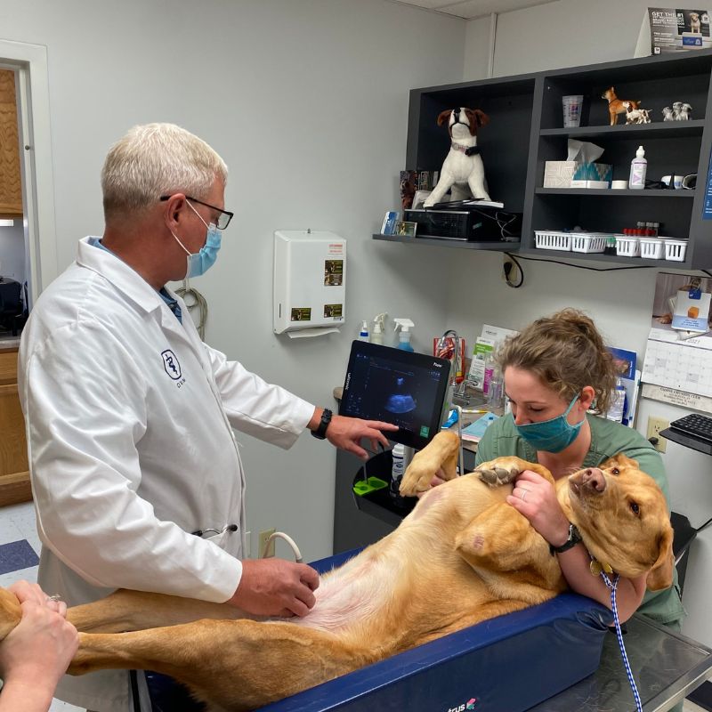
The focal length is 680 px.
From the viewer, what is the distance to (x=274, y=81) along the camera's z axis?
2500 millimetres

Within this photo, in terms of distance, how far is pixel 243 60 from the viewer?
7.92ft

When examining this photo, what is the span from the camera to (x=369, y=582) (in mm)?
1191

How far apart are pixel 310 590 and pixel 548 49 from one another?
7.74ft

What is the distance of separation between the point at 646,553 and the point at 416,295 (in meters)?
2.07

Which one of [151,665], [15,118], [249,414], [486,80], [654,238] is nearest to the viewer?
[151,665]

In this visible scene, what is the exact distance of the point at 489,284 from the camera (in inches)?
119

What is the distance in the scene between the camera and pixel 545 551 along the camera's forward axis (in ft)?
3.81

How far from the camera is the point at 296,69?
100 inches

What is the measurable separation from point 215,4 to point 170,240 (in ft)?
4.49

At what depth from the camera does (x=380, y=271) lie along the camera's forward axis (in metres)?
2.95

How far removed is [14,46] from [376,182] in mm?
1386

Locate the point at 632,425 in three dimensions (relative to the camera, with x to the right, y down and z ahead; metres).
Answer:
(1.00, 0.25, 2.49)

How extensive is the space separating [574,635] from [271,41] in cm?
218

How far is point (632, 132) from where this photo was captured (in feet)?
7.13

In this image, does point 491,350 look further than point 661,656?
Yes

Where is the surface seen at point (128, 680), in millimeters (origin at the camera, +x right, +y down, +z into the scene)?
(-414, 590, 1246)

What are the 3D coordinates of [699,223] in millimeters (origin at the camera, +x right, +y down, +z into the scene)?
(997, -383, 1984)

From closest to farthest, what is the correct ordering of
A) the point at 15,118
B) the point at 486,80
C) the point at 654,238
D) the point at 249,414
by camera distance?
the point at 249,414 → the point at 654,238 → the point at 486,80 → the point at 15,118

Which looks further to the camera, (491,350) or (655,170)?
(491,350)

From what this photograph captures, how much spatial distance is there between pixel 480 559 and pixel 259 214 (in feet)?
5.72

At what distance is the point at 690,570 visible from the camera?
7.83ft

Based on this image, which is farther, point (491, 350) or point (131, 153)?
point (491, 350)
